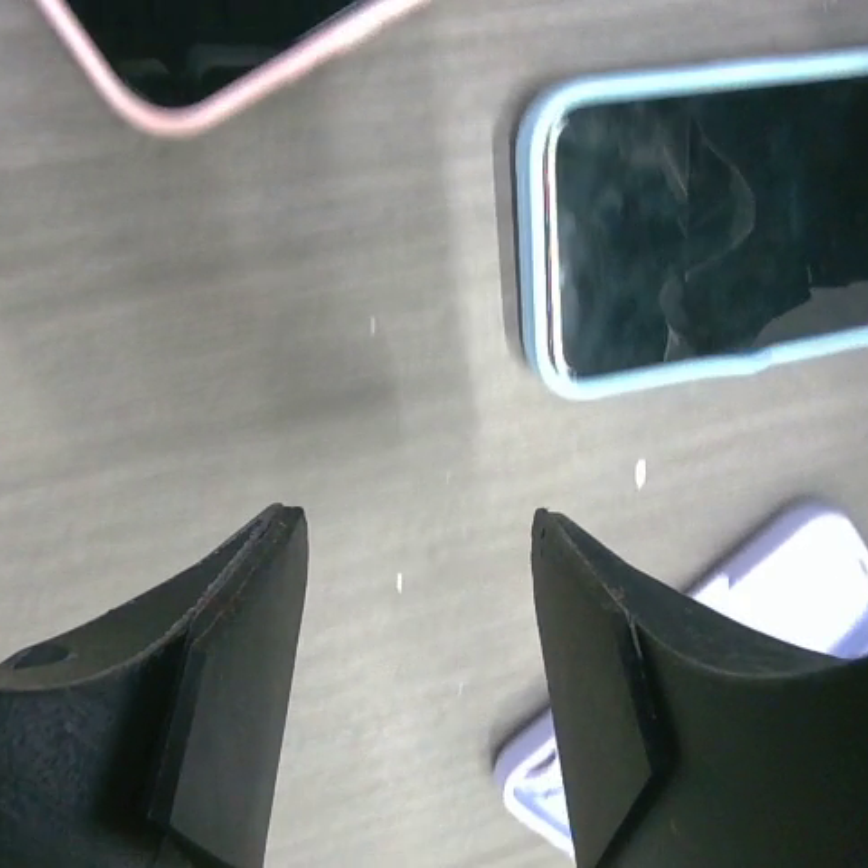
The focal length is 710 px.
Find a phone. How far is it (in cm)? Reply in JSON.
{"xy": [744, 216], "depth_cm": 18.0}
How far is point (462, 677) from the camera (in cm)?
23.1
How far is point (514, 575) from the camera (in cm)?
22.0
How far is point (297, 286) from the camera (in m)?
0.17
